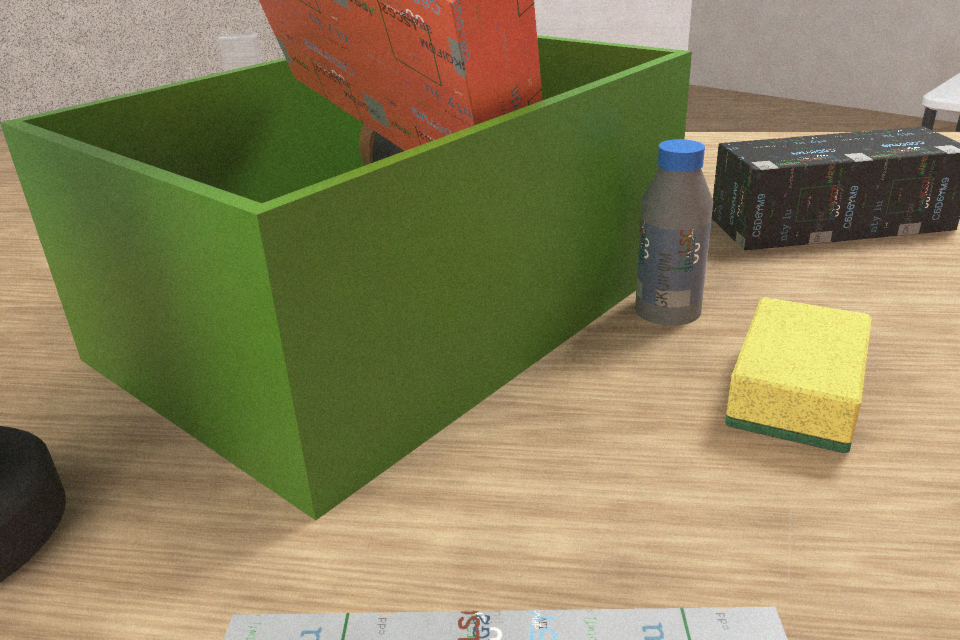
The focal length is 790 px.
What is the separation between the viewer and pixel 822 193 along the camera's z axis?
657mm

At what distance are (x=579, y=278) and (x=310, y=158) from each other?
0.256 meters

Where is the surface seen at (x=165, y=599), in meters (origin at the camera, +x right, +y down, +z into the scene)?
(-0.147, 0.131, 0.371)

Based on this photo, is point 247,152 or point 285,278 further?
point 247,152

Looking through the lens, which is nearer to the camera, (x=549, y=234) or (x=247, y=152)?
(x=549, y=234)

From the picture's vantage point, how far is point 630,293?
614 mm

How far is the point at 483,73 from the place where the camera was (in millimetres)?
420

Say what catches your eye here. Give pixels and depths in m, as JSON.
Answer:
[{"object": "box", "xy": [837, 187], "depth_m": 0.657}, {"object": "bottle", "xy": [674, 236], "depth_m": 0.537}]

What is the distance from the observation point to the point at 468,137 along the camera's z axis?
0.416 m

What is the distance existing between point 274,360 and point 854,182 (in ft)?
1.684

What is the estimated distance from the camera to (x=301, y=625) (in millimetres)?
323

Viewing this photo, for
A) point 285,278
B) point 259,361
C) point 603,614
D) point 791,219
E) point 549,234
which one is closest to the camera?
point 603,614

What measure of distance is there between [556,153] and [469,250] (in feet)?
0.293

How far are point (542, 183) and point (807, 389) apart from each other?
0.191 m

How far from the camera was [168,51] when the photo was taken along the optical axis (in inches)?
119.63

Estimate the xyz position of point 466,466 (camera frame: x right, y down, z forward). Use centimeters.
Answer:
(-0.8, 8.2, 44.5)

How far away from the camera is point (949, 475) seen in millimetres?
422

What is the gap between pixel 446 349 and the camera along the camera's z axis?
0.455 metres
